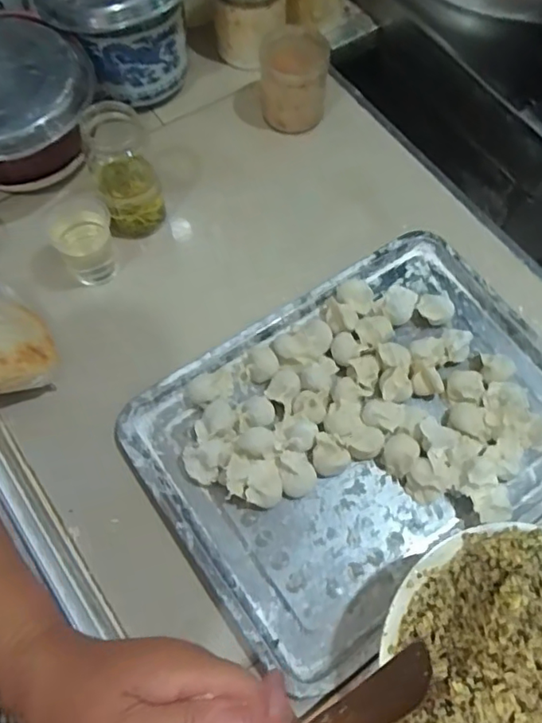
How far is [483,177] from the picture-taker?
2.772ft

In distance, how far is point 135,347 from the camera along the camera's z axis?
0.650 m

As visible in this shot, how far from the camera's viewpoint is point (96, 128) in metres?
0.636

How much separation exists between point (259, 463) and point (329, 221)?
1.047 ft

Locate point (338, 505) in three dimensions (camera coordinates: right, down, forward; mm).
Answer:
(68, 144, 555)

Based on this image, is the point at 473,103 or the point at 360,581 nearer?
the point at 360,581

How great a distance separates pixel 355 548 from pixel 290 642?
0.104m

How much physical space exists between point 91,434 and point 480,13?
0.847m

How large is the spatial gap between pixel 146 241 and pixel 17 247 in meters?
0.143

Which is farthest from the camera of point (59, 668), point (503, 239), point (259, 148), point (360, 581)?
point (259, 148)

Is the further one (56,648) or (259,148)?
(259,148)

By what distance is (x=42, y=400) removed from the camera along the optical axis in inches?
23.83

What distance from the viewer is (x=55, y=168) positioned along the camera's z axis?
0.680m

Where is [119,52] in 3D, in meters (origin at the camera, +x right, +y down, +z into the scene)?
(-0.174, -0.355, 0.703)

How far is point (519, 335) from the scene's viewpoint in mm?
634

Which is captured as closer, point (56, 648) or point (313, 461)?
point (56, 648)

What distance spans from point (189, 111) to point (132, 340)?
1.138 feet

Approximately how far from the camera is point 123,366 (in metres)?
0.640

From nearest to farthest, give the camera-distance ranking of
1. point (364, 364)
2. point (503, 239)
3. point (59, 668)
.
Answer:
point (59, 668)
point (364, 364)
point (503, 239)

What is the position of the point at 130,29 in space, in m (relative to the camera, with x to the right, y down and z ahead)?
(-0.155, -0.366, 0.677)

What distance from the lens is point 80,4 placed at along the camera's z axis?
66.6 centimetres

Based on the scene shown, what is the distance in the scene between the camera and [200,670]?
255 millimetres

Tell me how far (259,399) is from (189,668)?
1.126ft
